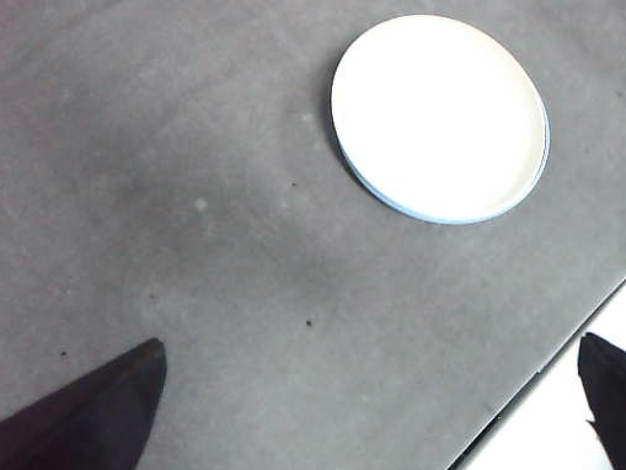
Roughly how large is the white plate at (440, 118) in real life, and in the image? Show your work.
Actual span ≈ 20.8 cm
Edges: (375, 26), (500, 213)
Apparent span = √((500 - 375)² + (213 - 26)²) = 225 px
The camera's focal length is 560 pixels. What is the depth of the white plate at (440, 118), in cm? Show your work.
Distance = focal length × actual span / apparent span = 560 × 20.8 / 225 = 51.8 cm
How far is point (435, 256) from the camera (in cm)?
49.0
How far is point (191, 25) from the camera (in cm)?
53.1
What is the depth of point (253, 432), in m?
0.421
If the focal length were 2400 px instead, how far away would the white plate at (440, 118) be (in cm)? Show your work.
Distance = focal length × actual span / apparent span = 2400 × 20.8 / 225 = 221.9 cm
